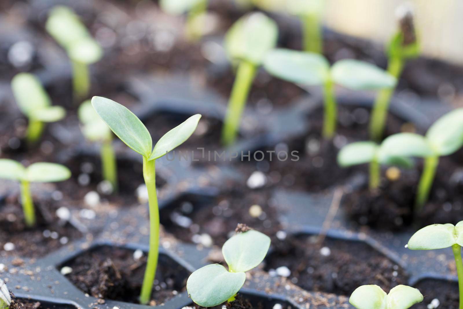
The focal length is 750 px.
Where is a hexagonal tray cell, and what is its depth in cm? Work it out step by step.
Pixel: (332, 264)
Edges: (268, 256), (407, 274)
Span in the image = sqrt((407 - 268)^2 + (274 - 256)^2) = 140 px
Actual span ≈ 4.1 cm
Depth = focal length * actual span / span in the image = 750 * 4.1 / 140 = 22.0 cm
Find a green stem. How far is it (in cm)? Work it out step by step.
Pixel: (152, 230)
Edges: (145, 304), (152, 160)
Span in the image = sqrt((152 - 145)^2 + (304 - 160)^2) = 144 px
Actual span ≈ 3.7 cm
Depth = focal length * actual span / span in the image = 750 * 3.7 / 144 = 19.3 cm
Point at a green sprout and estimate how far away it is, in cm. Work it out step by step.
Pixel: (150, 156)
Edges: (129, 110), (148, 301)
Span in the image = sqrt((148 - 129)^2 + (301 - 110)^2) = 192 px
Actual span ≈ 4.6 cm
Depth = focal length * actual span / span in the image = 750 * 4.6 / 192 = 18.0 cm
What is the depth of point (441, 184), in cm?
24.9
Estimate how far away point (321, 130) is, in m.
0.28
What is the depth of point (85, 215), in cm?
23.3
